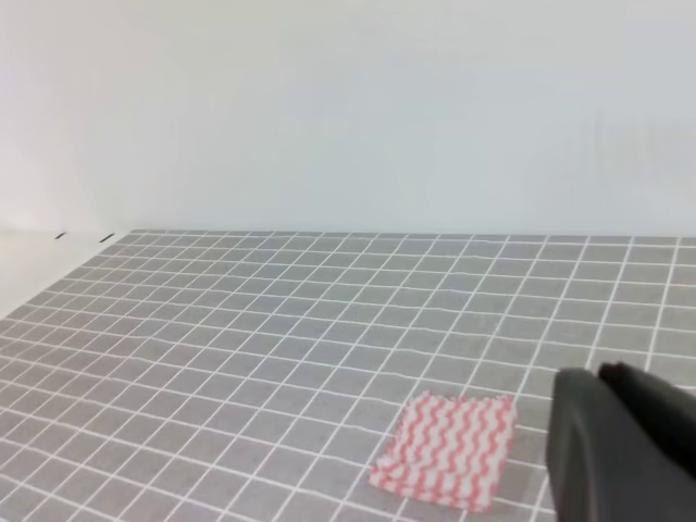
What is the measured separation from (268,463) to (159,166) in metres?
0.664

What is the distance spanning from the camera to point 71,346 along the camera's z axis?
0.885m

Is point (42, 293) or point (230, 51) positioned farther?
point (42, 293)

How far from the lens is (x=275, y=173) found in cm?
99.3

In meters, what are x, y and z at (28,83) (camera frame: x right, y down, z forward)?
(-0.521, -0.334, 1.130)

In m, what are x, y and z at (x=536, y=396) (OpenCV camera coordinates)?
(0.179, 0.104, 0.594)

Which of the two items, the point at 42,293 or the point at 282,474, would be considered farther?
the point at 42,293

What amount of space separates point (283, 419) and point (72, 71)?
0.730 m

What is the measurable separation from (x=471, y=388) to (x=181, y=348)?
36.8cm

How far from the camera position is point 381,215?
3.119 ft

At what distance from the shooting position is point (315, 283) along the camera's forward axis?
88.2 cm

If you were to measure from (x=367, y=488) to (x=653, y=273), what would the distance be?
0.403 meters

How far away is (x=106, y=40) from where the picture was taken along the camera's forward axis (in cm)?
99.1

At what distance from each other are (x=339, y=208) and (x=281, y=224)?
0.395ft

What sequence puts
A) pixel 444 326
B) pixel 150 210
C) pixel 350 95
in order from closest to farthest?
pixel 444 326, pixel 350 95, pixel 150 210

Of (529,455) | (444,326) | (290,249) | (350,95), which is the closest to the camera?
(529,455)

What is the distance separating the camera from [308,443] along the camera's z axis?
60.0 centimetres

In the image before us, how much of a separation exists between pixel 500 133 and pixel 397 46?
0.159 m

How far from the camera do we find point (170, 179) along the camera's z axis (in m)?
1.110

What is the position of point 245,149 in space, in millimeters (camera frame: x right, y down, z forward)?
(-137, -196, 994)

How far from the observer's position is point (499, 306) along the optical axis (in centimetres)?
73.1

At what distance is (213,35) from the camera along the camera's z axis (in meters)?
0.895
